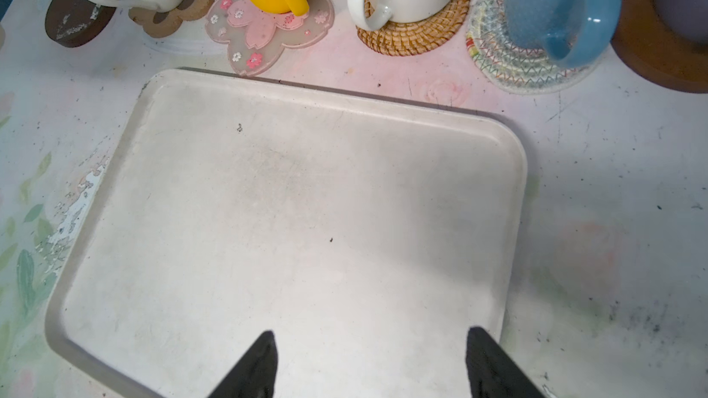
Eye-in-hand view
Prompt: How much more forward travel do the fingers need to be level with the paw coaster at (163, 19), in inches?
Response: 12.9 in

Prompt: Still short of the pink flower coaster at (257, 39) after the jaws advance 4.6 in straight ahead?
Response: Yes

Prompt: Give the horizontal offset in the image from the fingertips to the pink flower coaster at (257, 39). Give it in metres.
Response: Left: 0.119 m

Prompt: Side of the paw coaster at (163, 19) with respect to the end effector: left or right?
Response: Left

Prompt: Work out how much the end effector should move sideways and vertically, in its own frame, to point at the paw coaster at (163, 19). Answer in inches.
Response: Left: 9.8 in / up: 3.6 in

